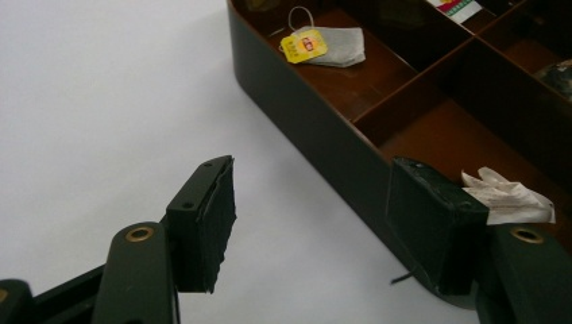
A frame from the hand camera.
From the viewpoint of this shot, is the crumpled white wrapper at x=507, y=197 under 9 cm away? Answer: No
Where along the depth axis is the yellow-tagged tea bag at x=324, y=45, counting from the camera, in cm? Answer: It's about 23.1 cm away.
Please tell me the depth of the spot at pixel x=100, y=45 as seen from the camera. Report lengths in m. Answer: Roughly 0.224 m.
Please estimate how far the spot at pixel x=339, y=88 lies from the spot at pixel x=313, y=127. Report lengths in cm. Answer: My estimate is 7.4 cm.
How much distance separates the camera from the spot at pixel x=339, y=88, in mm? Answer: 222 mm, roughly.
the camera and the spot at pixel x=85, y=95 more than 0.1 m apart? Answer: Yes
